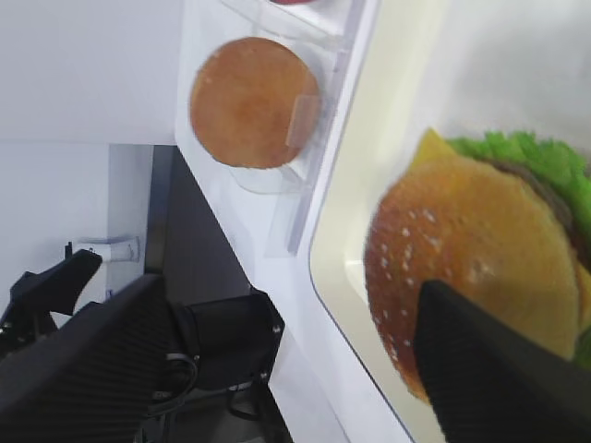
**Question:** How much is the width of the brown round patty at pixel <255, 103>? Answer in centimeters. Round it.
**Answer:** around 9 centimetres

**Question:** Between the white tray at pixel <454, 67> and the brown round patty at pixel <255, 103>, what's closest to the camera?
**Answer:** the white tray

